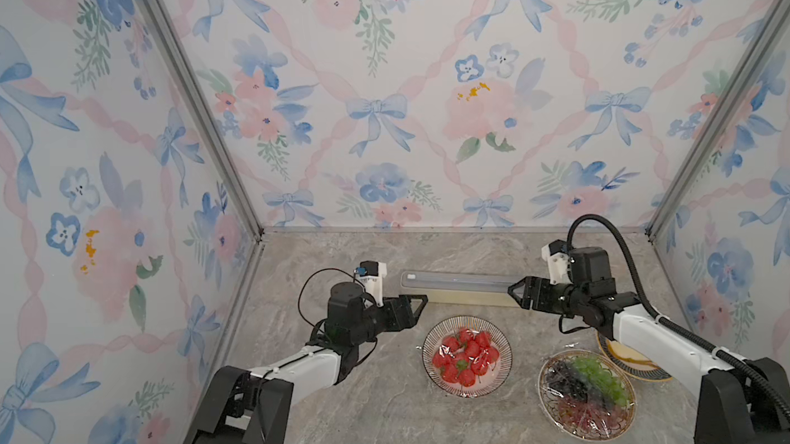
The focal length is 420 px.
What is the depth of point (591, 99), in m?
0.966
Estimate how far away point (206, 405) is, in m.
0.474
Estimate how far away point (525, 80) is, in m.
0.932
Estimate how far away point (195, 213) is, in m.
0.973
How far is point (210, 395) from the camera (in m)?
0.479
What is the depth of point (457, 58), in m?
0.901
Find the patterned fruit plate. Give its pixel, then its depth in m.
(552, 414), 0.863 m
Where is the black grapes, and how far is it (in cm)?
(563, 377), 90.1 cm
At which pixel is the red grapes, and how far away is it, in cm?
(588, 418), 84.1 cm
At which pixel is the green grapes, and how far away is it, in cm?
(593, 368), 91.5 cm
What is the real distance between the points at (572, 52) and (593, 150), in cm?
26.6
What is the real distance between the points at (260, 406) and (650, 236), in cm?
117.8
